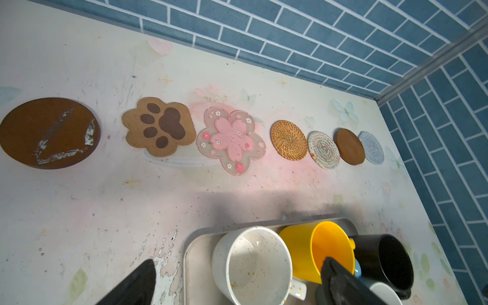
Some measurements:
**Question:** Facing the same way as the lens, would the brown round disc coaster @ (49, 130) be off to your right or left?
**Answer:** Left

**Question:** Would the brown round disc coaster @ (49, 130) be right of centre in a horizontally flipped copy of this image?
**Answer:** Yes

